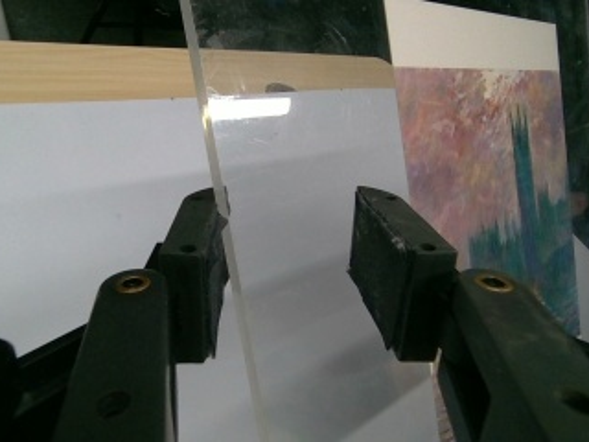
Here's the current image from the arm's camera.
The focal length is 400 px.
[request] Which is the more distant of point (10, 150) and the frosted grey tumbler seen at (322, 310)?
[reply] No frosted grey tumbler in view, so I can't say.
[request] What's the camera depth reading for point (323, 105), in cm?
[reply] Its depth is about 12.2 cm.
[request] Is the distance from the camera to point (440, 39) greater than the distance to point (277, 209)?
[reply] yes
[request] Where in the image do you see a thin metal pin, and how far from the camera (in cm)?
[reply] I don't see any thin metal pin in this image.
